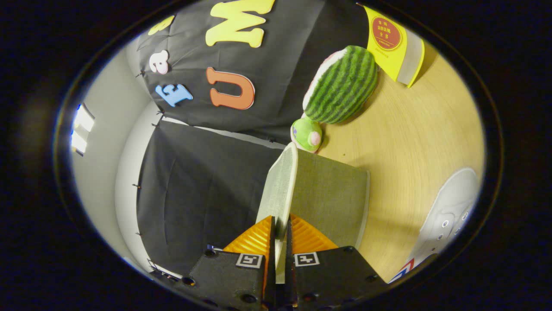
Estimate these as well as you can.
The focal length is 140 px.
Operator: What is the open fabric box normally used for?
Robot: It is normally used for storing things.
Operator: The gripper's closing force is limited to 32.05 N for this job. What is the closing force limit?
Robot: The closing force limit is 32.05 N.
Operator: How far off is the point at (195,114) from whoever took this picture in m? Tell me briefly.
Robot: Measured from the camera, the point at (195,114) is 0.833 meters away.
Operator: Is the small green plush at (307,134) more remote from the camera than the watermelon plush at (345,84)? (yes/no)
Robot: yes
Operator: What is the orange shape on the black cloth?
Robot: A letter U
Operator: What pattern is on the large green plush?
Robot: Stripes
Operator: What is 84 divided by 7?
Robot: It is 12
